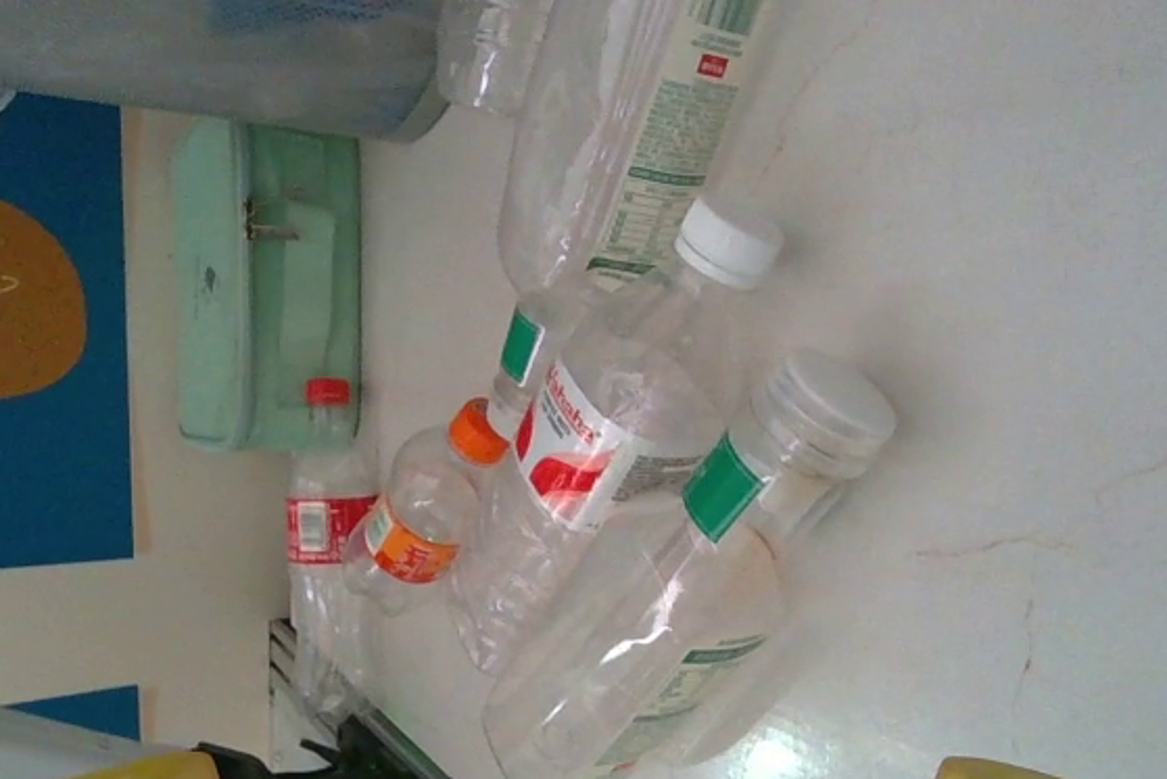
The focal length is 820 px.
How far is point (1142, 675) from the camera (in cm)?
20.4
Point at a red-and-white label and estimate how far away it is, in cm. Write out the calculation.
Position in the image: (320, 523)
Endpoints: (331, 500), (334, 562)
Size in the image = √((334 − 331)² + (562 − 500)²) = 62 px
Physical size ≈ 4.3 cm
Depth = focal length × physical size / size in the image = 820 × 4.3 / 62 = 56.9 cm
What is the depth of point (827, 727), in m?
0.283
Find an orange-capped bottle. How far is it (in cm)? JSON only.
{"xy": [403, 548], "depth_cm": 44.3}
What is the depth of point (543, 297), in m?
0.317
